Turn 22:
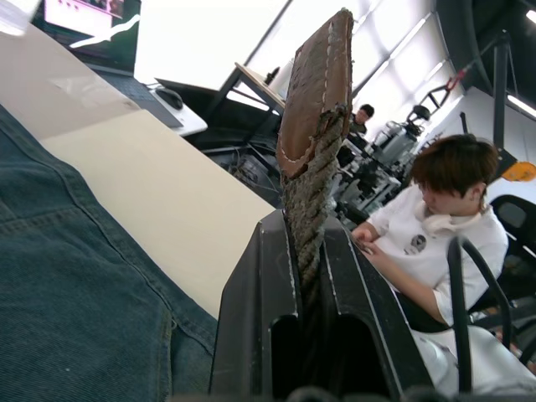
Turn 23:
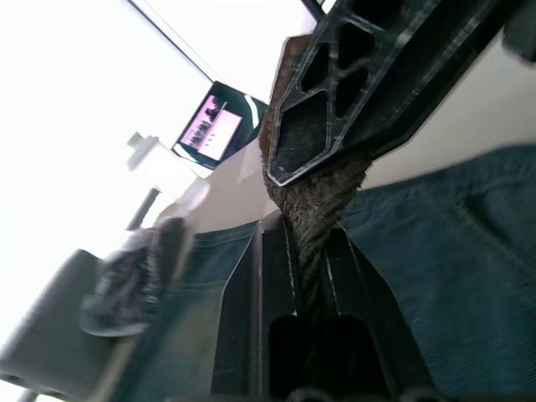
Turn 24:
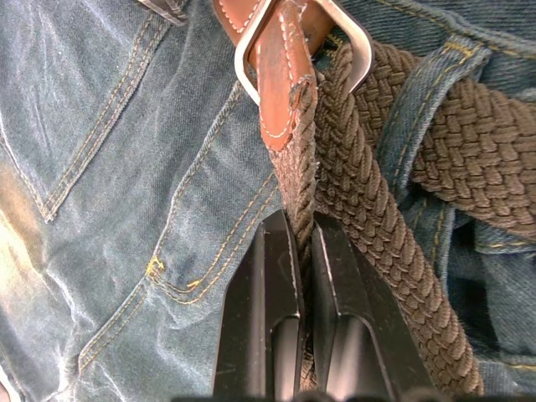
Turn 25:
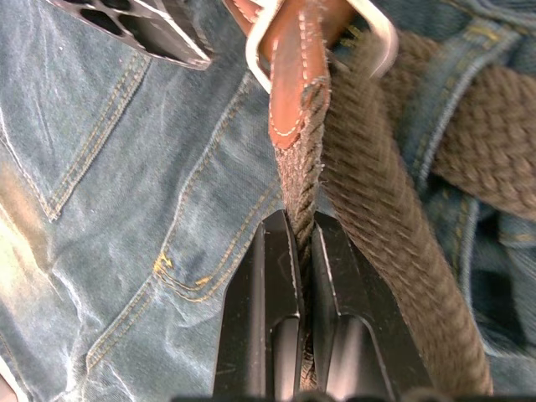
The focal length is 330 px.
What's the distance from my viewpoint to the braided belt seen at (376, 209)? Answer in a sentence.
It's roughly 0.09 m from the lens.
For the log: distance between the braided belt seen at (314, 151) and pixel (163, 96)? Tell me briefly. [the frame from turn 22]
1.20 m
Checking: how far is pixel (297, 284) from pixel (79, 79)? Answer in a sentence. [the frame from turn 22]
They're about 0.55 m apart.
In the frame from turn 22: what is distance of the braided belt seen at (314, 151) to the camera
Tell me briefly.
Roughly 0.07 m.
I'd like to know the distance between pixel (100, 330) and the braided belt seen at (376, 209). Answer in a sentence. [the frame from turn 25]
It comes to 0.23 m.
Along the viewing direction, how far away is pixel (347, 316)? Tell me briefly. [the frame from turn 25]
0.06 m.
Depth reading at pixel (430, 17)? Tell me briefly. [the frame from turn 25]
0.10 m or so.
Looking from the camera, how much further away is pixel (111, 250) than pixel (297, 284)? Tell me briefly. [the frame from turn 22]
About 0.21 m further away.
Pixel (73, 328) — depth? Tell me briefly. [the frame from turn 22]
0.21 m or so.
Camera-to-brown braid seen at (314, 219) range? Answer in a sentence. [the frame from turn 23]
I'd estimate 0.07 m.
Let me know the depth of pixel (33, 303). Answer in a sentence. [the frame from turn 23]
Its depth is about 0.43 m.
